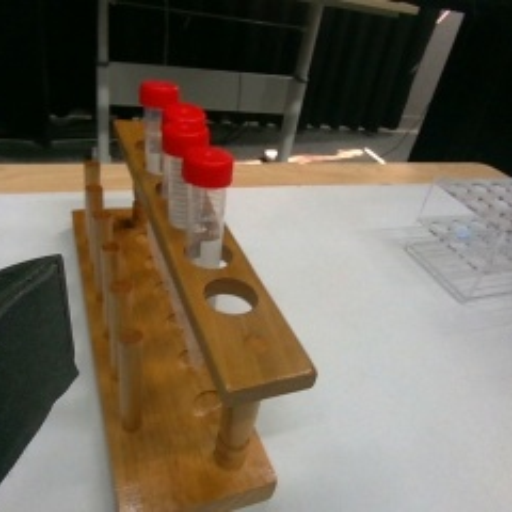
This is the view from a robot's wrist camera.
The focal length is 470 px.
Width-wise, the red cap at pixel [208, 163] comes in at 1.9 cm.
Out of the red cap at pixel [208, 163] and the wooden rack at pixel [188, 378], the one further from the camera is the wooden rack.
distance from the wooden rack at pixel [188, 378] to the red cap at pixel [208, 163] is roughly 11.6 cm
